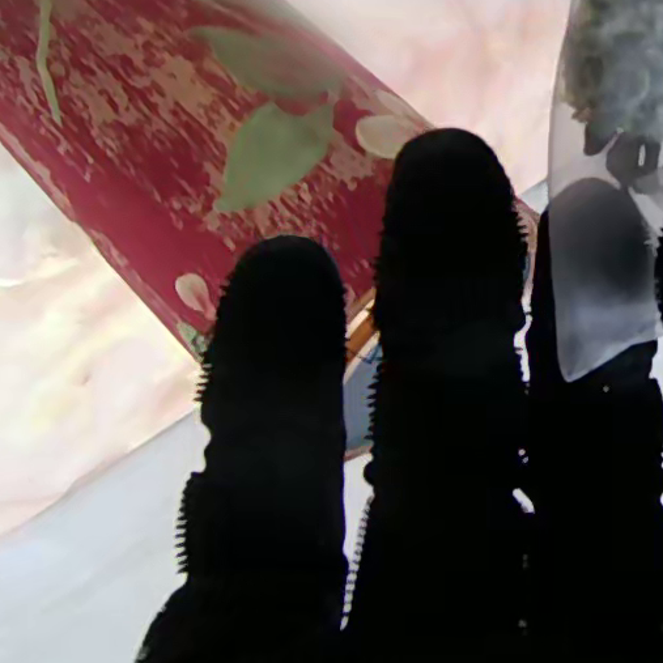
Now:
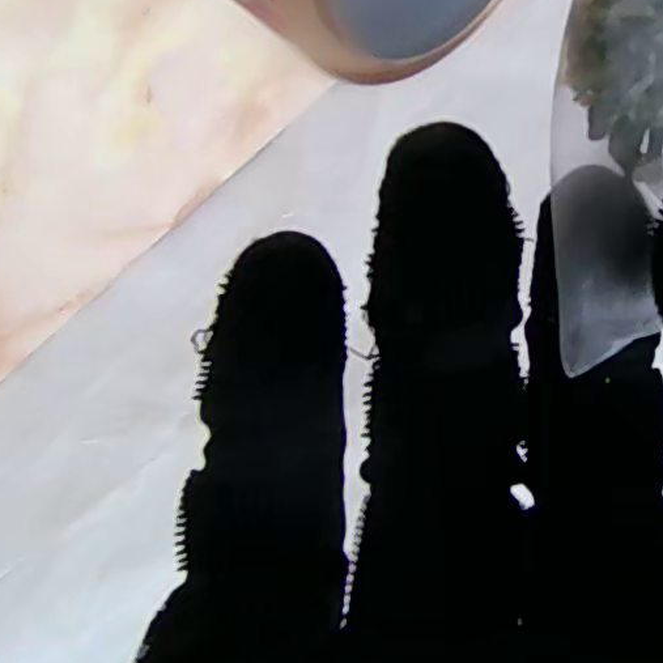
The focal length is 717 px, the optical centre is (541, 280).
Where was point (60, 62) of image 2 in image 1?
[13, 351]
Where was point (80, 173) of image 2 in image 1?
out of view
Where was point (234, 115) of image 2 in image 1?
[161, 393]
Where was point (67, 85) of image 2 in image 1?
[11, 370]
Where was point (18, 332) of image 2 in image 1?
out of view
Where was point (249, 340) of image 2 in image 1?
on the gripper
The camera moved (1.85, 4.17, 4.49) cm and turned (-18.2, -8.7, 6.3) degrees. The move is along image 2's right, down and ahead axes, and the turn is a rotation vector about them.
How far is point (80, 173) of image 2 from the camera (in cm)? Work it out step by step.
Match in image 1: out of view, so can't triangulate
Depth ≈ 35.0 cm
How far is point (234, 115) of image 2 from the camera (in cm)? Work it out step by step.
Match in image 1: (161, 393)
Lens distortion: small
Without the rotation = (161, 393) rotated by (18.2, 8.7, -6.3) degrees = (295, 196)
Shift in y = 196 − 115 = 81 px
Pixels from centre = 196 − 280 = -84 px
Depth = (focal length × move down − pixels from centre × move ahead) / shift = (717 × 4.17 − (-84) × 4.49) / 81 = (2989.89 − (-377.16)) / 81 = 3367.05 / 81 = 41.6 cm
